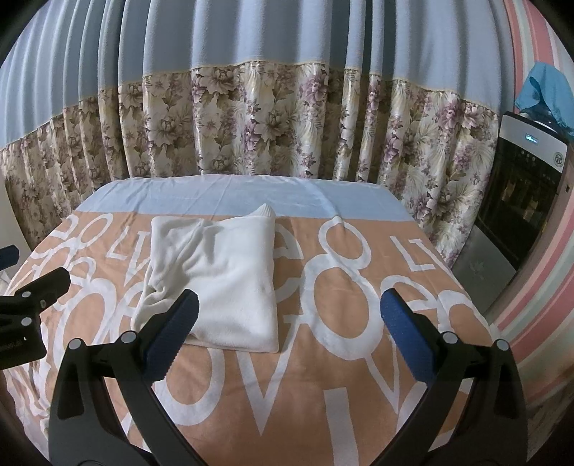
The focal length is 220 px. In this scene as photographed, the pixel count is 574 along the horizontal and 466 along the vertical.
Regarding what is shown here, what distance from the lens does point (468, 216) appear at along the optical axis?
703 mm

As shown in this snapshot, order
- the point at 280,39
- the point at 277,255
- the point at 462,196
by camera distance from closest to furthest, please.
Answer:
the point at 277,255
the point at 280,39
the point at 462,196

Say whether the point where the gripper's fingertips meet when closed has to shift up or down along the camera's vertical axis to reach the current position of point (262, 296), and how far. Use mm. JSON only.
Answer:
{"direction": "down", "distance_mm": 47}

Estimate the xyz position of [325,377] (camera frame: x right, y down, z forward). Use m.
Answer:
(0.044, 0.169, 0.210)

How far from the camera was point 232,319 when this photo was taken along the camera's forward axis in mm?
251

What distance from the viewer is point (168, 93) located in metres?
0.682

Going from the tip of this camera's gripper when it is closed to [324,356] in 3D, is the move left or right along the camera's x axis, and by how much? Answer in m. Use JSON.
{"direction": "right", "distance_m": 0.044}

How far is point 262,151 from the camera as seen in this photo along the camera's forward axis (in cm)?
80.1

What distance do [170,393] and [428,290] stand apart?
0.413 m

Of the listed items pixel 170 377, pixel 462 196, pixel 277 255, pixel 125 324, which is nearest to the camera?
pixel 170 377

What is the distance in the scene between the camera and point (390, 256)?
40.1 cm

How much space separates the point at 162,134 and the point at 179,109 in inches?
5.34

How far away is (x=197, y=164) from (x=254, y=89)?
1.326 ft

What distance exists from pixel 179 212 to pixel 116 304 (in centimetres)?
29.0

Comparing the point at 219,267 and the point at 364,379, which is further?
the point at 219,267

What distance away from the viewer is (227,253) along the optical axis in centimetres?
31.6

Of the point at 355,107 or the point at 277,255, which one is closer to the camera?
the point at 277,255

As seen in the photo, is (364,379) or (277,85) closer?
(364,379)

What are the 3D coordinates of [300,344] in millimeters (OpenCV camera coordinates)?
(17, 143, 250)

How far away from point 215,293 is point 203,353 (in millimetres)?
82

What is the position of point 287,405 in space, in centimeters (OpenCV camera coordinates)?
(0.1, 18.7, 18.0)

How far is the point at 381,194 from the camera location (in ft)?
2.118

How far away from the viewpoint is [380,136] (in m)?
0.766

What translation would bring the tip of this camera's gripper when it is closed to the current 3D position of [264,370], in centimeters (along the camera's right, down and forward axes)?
(-2.7, 12.5, 8.8)

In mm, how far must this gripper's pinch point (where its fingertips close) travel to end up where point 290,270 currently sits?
236

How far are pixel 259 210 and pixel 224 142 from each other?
1.878 feet

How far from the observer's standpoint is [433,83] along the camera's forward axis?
22.77 inches
